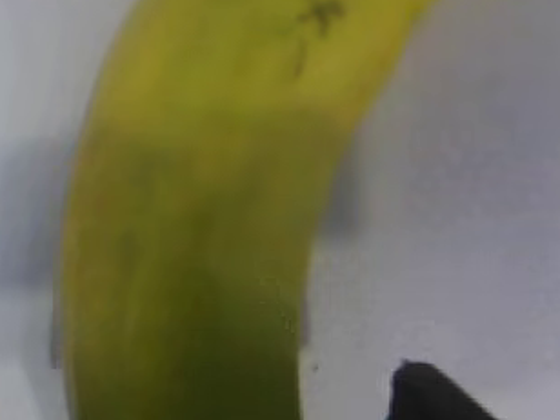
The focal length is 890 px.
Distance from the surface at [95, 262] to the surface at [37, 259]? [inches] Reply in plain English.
The surface at [37, 259] and the surface at [95, 262] sit about 1.3 in from each other.
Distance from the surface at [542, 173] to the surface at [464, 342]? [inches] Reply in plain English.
The surface at [464, 342] and the surface at [542, 173] sit about 1.2 in from each other.
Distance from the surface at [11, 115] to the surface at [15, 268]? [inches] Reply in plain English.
The surface at [15, 268] and the surface at [11, 115] sit about 0.9 in from each other.
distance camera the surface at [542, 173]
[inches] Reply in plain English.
The camera is separated from the surface at [542, 173] by 5.8 in.
